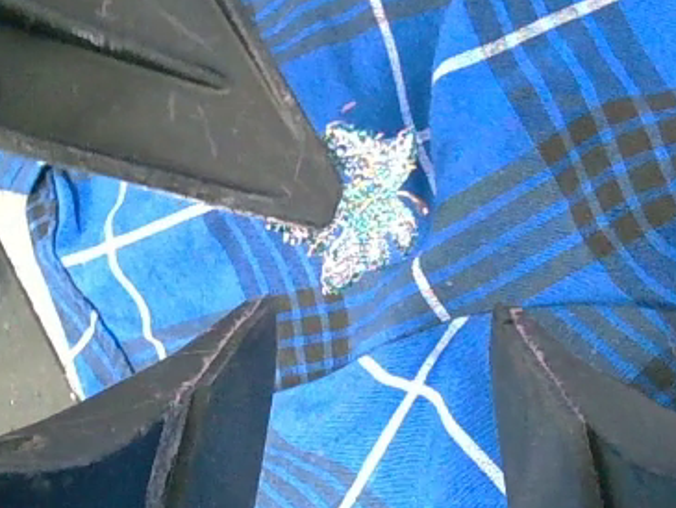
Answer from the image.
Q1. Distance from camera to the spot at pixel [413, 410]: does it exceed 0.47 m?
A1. No.

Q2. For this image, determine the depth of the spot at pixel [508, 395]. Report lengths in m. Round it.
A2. 0.13 m.

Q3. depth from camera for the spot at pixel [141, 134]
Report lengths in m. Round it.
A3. 0.14 m.

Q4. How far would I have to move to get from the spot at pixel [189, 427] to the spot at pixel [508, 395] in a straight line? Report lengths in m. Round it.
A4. 0.06 m.

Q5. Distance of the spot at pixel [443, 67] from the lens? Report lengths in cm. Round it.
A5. 20 cm.

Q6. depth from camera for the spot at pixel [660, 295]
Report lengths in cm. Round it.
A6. 17 cm.

